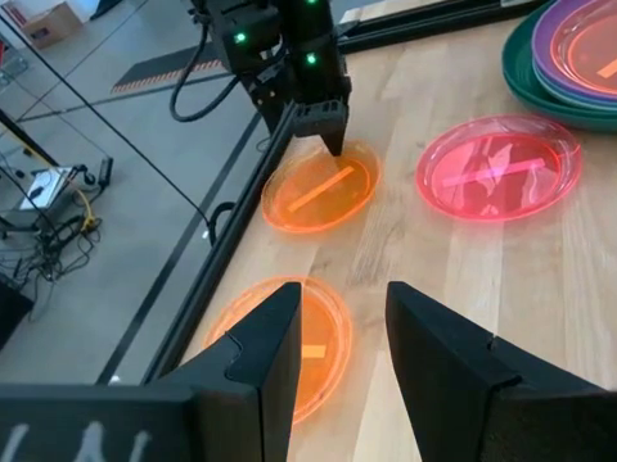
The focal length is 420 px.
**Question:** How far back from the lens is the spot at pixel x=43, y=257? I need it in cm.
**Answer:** Roughly 249.2 centimeters.

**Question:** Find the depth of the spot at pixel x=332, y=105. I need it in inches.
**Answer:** I'd estimate 18.4 inches.

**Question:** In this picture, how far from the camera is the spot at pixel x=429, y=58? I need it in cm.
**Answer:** 63.6 centimeters from the camera.

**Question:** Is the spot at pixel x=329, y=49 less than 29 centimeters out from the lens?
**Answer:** No

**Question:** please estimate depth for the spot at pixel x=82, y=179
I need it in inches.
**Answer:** Around 115.0 inches.

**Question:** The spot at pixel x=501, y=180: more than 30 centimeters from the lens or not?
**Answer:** Yes

